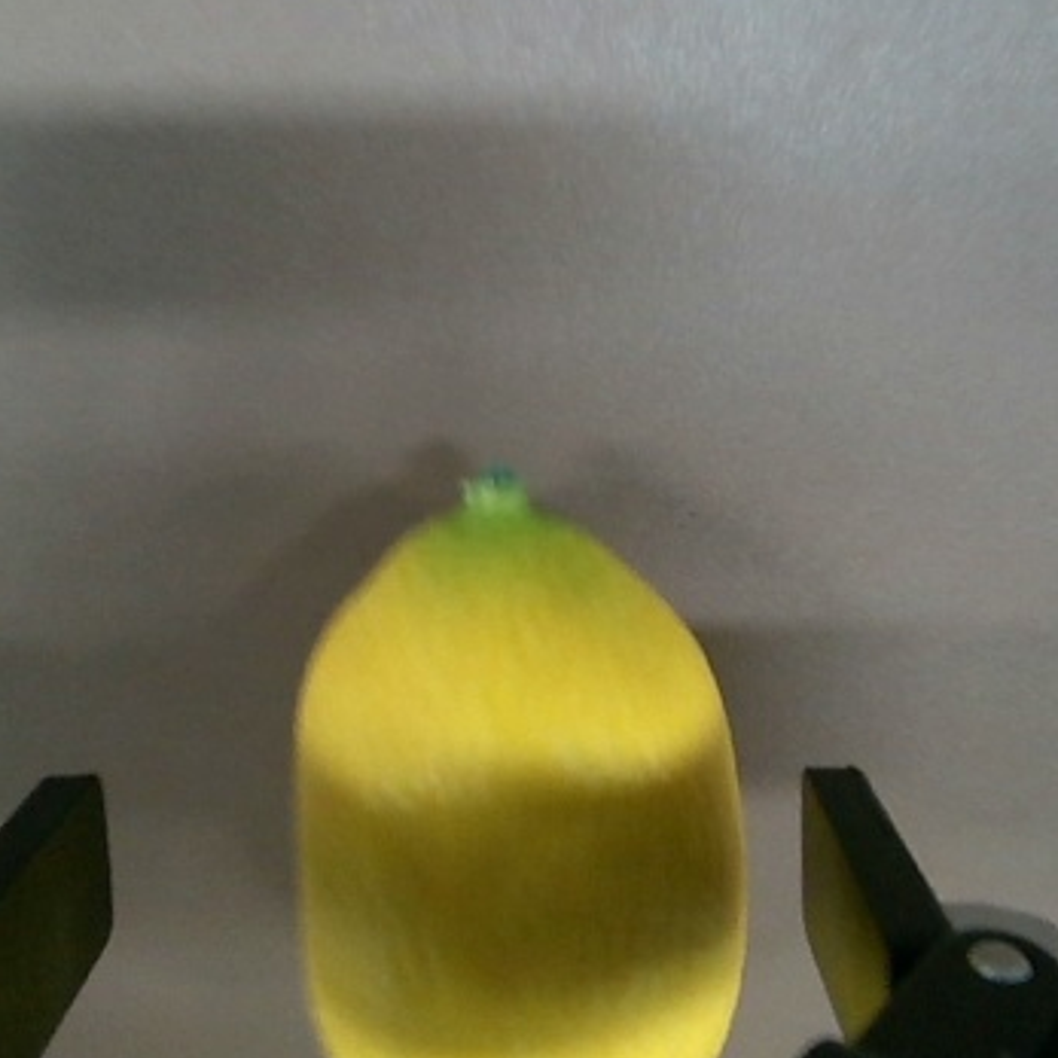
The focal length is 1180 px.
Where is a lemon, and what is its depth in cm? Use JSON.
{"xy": [516, 769], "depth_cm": 13.3}
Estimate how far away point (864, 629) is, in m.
0.188
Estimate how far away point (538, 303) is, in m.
0.176
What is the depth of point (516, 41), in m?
0.168
